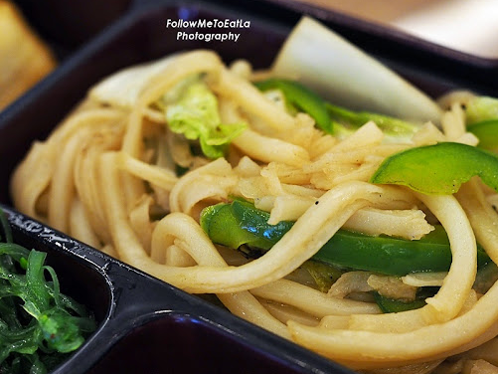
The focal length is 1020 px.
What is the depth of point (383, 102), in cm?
27.8
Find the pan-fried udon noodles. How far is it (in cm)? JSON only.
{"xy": [325, 195], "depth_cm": 22.2}
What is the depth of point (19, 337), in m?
0.216
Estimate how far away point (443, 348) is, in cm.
21.1
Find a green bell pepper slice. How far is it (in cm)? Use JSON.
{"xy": [337, 249], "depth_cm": 22.2}
